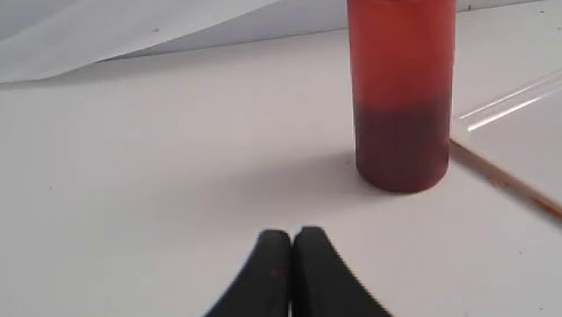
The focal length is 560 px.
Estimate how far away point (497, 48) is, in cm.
59.8
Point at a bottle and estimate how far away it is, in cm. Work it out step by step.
Location: (402, 76)
Edges: (350, 42), (454, 42)
Span in pixels = 454 − 350 = 104 px
Actual span ≈ 6.6 cm
Distance = focal length × actual span / span in pixels = 560 × 6.6 / 104 = 35.5 cm
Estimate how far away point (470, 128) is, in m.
0.478
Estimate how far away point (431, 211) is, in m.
0.394
